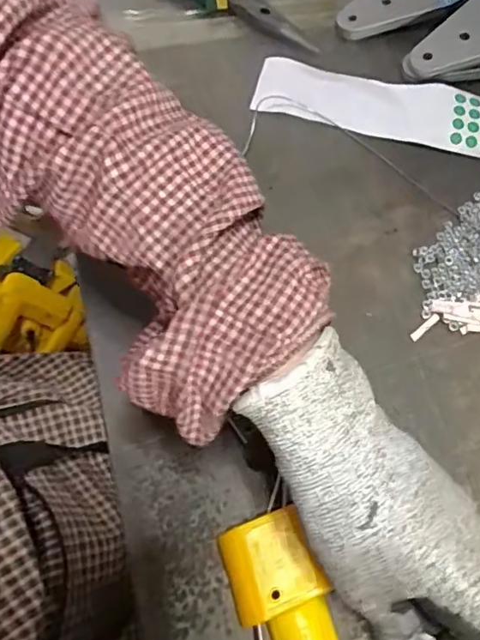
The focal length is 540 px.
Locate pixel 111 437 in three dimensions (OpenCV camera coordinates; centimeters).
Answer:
(-6.8, 6.7, 34.3)

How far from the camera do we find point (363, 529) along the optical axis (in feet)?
0.697

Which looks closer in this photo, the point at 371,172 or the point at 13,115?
the point at 13,115

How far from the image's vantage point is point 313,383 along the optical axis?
0.212 m

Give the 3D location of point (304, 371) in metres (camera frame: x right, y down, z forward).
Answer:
(0.028, 0.020, 0.210)

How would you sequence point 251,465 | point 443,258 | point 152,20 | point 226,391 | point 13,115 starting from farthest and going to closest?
point 152,20, point 443,258, point 251,465, point 13,115, point 226,391

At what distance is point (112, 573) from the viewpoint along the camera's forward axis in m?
0.432

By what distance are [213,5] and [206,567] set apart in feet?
1.443

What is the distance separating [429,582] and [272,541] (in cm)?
10.2

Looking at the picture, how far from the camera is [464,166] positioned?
0.401 metres

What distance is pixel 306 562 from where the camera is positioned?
0.950ft

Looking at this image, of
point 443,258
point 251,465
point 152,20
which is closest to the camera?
point 251,465

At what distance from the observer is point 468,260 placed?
36.7 cm

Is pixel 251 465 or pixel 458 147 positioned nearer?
pixel 251 465

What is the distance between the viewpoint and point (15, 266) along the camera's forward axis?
112.0cm

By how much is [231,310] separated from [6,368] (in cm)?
37.8

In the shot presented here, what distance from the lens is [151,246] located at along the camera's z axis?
0.722 feet

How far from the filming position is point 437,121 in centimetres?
40.9

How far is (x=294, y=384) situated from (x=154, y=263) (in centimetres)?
7.3

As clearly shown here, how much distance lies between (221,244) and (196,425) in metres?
0.074

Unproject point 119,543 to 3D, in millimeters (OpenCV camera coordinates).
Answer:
(-81, 164, 440)

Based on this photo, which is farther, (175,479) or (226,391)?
(175,479)

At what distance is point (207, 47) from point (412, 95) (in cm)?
17.9
